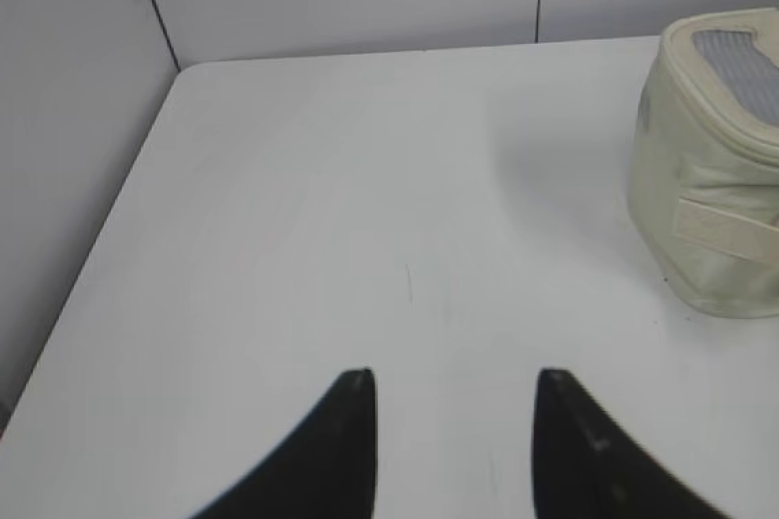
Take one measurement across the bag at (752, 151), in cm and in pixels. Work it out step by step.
True span ~ 20.0 cm
Opposite edges: (752, 11), (752, 317)
Span in pixels = 317 - 11 = 306 px
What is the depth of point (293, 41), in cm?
73.9
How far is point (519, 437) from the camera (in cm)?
39.4
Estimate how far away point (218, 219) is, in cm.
55.0
